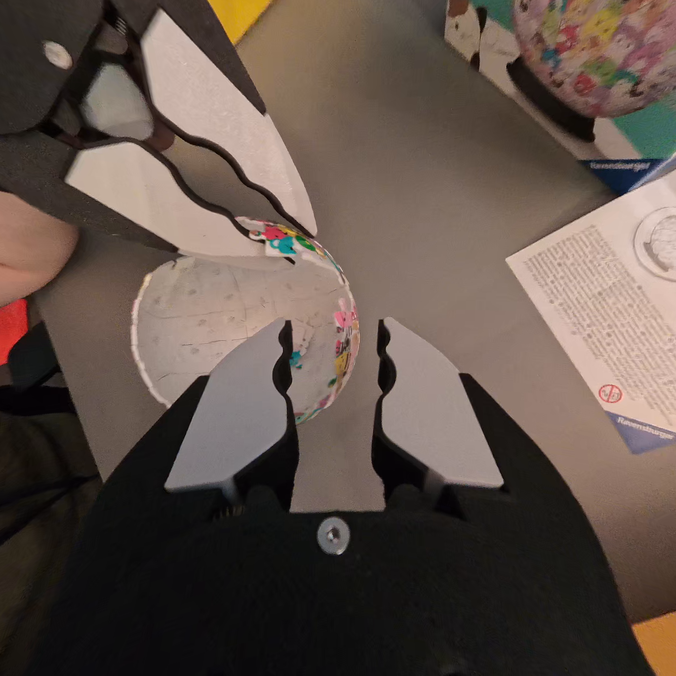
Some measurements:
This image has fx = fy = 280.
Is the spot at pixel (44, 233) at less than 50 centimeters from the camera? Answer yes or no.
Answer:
yes
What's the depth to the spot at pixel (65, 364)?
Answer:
Measured from the camera, the spot at pixel (65, 364) is 32.0 centimeters away.
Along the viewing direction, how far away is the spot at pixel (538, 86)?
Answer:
The depth of the spot at pixel (538, 86) is 19.3 centimeters.
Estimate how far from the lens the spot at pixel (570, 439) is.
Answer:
The estimated depth of the spot at pixel (570, 439) from the camera is 18.7 centimeters.
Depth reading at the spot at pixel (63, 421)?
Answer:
The spot at pixel (63, 421) sits 41.9 centimeters from the camera.
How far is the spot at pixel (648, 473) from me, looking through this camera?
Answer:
From where the picture was taken, the spot at pixel (648, 473) is about 17.5 centimeters away.
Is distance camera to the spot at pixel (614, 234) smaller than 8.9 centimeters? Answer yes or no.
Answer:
no
